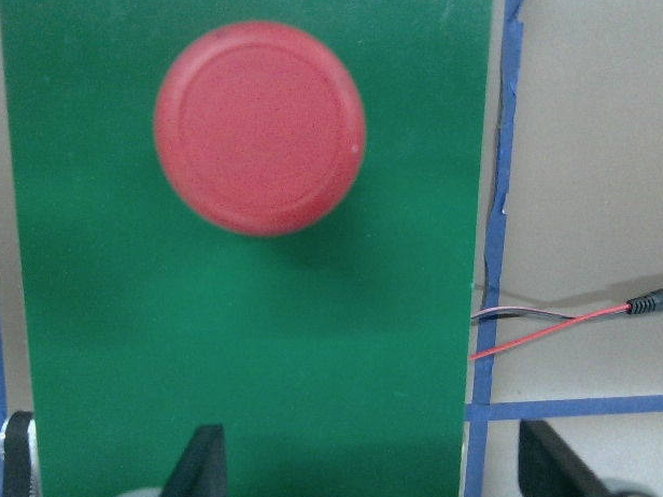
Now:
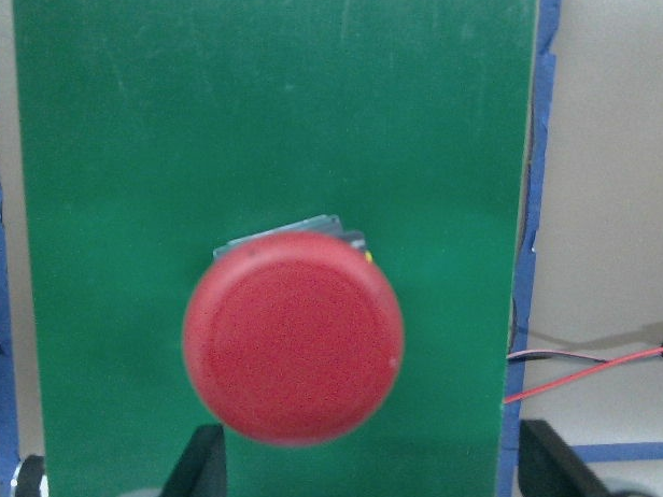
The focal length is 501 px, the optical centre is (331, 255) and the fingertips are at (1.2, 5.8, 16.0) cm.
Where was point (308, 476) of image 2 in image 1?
[289, 432]
